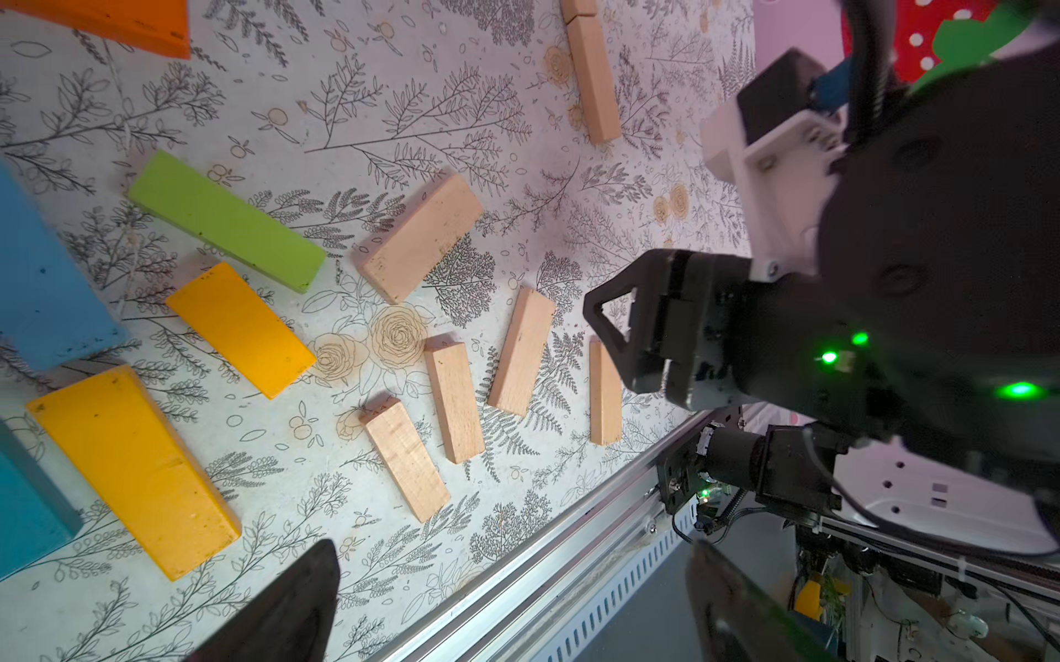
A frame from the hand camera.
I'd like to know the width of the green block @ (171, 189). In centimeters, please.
2.4
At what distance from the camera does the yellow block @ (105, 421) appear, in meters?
0.152
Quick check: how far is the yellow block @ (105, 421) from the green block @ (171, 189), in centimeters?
9.6
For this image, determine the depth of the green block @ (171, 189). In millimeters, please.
163
